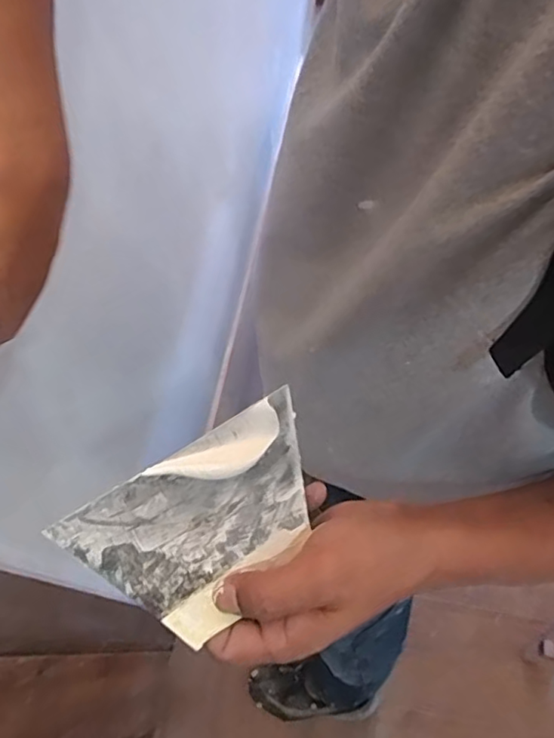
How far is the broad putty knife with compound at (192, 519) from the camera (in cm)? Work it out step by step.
Endpoints: (44, 535), (289, 388)
True span ≈ 15.4 cm
Span in pixels = √((289 - 44)² + (535 - 388)²) = 286 px
Focal length ≈ 580 px
Distance = focal length · true span / span in pixels = 580 · 15.4 / 286 = 31.2 cm
